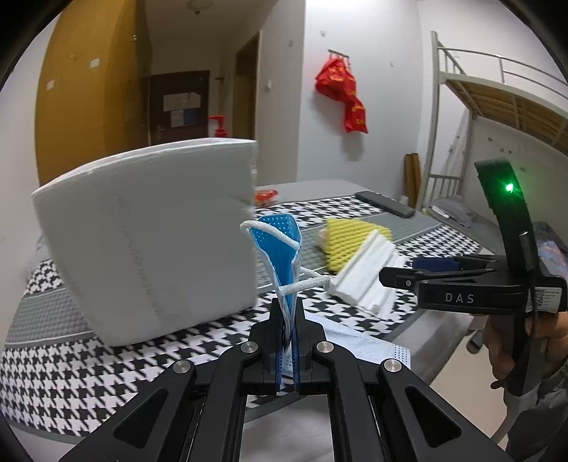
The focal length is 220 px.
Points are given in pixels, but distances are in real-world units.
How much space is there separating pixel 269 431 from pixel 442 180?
1.957 m

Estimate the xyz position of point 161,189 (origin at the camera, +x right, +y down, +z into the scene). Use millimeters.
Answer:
(-81, -38, 123)

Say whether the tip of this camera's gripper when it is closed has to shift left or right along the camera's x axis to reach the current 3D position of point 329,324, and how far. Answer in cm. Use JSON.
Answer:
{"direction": "right", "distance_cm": 3.9}

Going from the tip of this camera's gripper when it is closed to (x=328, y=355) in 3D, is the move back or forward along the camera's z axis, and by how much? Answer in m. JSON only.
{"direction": "back", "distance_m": 0.057}

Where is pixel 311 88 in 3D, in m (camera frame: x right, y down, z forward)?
(0.174, -1.082, 1.197)

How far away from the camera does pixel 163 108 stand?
264.9 centimetres

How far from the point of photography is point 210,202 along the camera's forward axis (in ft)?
0.483

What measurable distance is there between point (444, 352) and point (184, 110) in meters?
4.051

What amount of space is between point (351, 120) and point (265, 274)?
1.559 meters

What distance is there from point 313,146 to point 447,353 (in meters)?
1.521

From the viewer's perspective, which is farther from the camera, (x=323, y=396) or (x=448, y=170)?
(x=448, y=170)

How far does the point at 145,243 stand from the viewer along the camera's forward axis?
131 millimetres

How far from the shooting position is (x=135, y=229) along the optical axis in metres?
0.123

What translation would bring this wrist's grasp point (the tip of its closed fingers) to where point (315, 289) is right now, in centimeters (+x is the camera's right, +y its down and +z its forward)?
(3.5, 1.4, 12.2)

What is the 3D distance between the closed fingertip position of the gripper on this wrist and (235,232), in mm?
73

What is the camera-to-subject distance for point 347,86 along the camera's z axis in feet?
3.830

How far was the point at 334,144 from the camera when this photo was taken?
1.500 metres

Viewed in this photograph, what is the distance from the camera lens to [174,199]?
0.131m

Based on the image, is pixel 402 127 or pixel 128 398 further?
pixel 402 127

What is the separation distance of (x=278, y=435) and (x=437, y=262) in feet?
0.742

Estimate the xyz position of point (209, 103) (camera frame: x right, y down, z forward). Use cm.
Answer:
(-129.4, -246.4, 298.2)

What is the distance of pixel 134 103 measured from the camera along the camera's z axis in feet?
5.042

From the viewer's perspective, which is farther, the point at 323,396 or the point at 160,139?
the point at 160,139

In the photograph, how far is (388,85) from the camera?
1426mm

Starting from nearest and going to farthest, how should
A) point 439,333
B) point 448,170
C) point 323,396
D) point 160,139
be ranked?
point 323,396, point 439,333, point 448,170, point 160,139

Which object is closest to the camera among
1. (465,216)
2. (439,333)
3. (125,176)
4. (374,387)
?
(374,387)

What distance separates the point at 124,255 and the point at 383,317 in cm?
24.8
